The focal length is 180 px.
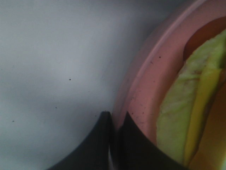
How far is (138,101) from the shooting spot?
0.115 meters

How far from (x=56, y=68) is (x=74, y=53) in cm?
2.6

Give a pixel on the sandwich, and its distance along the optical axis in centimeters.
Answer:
(176, 116), 11.8 centimeters

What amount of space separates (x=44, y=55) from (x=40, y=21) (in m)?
0.033

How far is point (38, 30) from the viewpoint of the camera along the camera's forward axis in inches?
6.86

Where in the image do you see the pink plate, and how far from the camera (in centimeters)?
[148,81], 11.2 centimeters

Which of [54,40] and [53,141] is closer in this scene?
[54,40]

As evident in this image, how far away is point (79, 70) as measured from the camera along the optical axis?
7.92 inches

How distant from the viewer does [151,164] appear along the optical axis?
0.204ft

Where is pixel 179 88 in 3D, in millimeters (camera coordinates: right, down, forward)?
(44, 7, 117)

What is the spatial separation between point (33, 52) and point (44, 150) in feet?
0.375

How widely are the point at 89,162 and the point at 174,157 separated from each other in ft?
0.270

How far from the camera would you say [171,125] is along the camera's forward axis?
0.392ft

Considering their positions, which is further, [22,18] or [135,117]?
[22,18]

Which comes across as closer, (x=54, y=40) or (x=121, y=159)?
(x=121, y=159)

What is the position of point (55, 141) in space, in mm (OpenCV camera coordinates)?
(-69, 76, 212)

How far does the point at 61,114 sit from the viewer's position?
206 millimetres

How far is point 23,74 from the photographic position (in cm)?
17.9

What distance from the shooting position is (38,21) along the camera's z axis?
0.566ft
